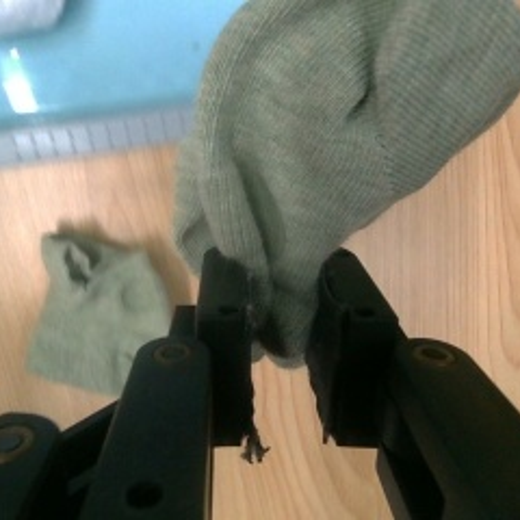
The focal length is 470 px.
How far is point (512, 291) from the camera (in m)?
0.28
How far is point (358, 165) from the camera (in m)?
0.08
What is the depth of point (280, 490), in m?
0.31
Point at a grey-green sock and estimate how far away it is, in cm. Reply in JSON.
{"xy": [107, 302], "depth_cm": 23.3}
